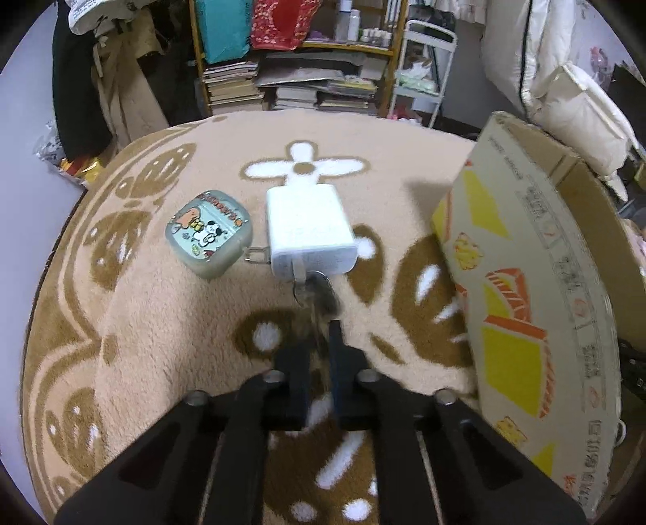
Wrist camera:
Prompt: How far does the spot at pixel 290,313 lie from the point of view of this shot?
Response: 15.3 cm.

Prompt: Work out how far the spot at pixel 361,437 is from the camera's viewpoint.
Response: 11.9 cm.

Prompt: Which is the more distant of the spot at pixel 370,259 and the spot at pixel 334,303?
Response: The spot at pixel 370,259.

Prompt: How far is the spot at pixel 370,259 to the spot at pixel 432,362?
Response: 8.5 cm.

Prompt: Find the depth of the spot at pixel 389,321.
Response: 15.6 cm.

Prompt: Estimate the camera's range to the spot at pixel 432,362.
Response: 14.4 cm.

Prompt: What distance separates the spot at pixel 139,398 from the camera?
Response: 11.4 cm.

